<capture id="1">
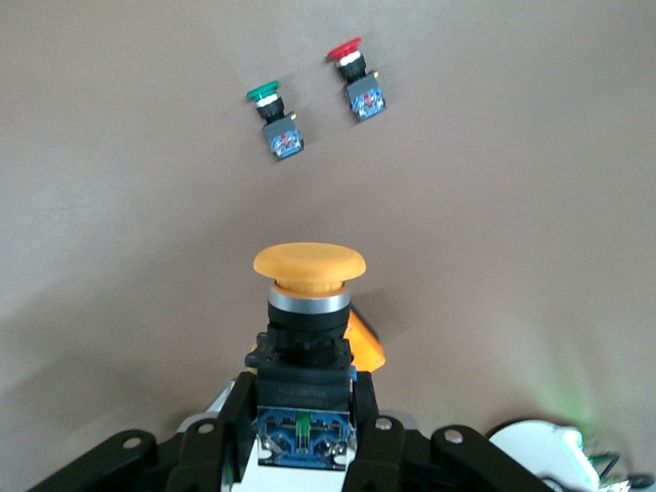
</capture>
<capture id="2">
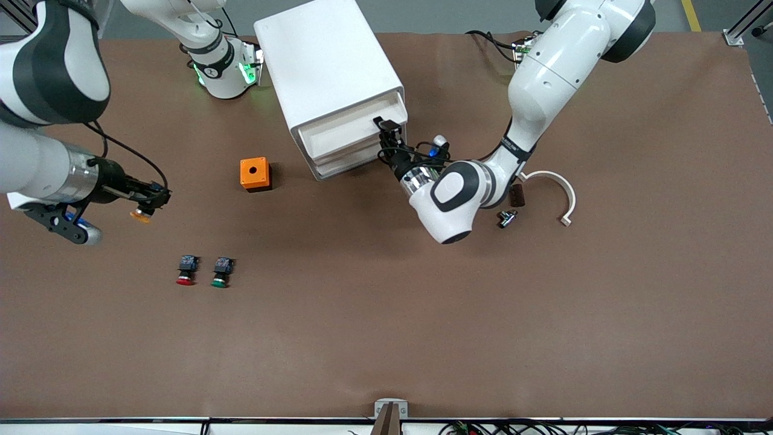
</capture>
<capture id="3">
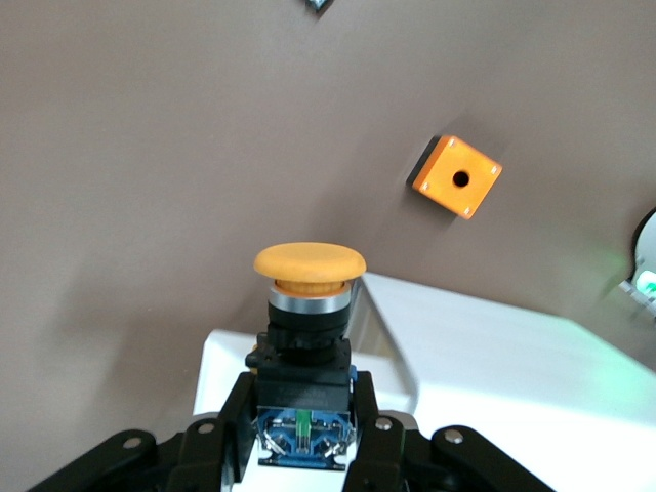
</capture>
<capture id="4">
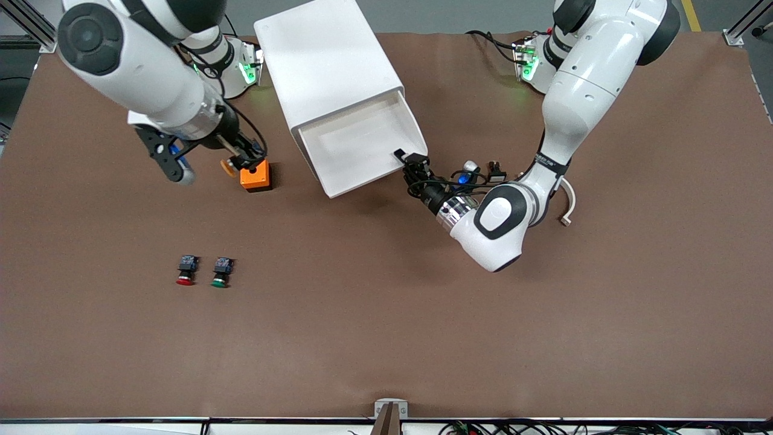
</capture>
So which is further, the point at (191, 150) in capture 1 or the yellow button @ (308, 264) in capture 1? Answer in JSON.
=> {"answer": "point at (191, 150) in capture 1"}
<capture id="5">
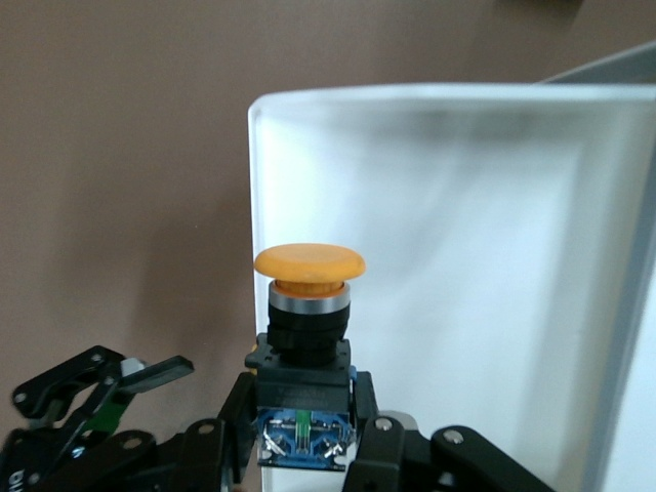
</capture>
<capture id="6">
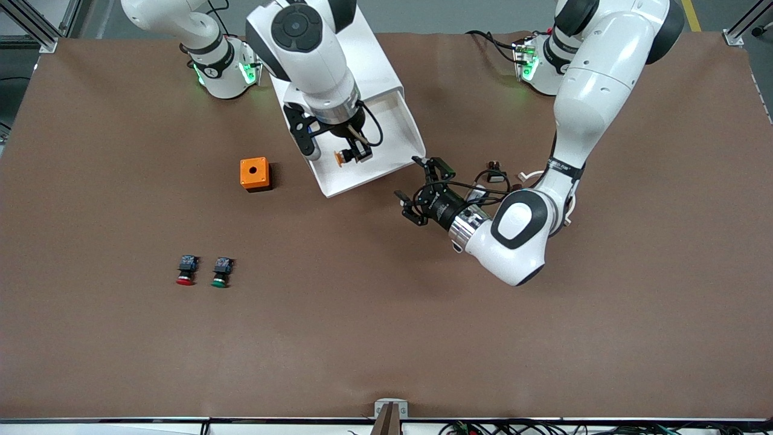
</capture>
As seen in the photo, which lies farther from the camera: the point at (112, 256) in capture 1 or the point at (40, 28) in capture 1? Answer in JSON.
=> {"answer": "point at (112, 256) in capture 1"}
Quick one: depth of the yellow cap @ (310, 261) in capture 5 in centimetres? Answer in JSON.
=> {"answer_cm": 13.9}
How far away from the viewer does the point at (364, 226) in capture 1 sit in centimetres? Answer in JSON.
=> {"answer_cm": 50.4}
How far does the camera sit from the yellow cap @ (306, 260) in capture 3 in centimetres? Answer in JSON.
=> {"answer_cm": 13.9}
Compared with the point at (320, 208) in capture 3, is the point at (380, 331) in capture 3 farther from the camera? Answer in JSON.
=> {"answer": false}
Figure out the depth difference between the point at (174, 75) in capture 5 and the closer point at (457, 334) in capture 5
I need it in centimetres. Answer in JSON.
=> {"answer_cm": 16.2}
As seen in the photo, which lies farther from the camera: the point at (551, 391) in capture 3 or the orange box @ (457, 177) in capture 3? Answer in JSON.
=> {"answer": "orange box @ (457, 177) in capture 3"}
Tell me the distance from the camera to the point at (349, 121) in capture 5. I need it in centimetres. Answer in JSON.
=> {"answer_cm": 19.5}
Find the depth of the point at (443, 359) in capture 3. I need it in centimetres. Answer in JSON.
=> {"answer_cm": 34.7}
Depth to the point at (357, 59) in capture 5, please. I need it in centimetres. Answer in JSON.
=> {"answer_cm": 39.6}
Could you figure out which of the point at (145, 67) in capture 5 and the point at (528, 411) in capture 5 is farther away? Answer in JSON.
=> {"answer": "point at (145, 67) in capture 5"}
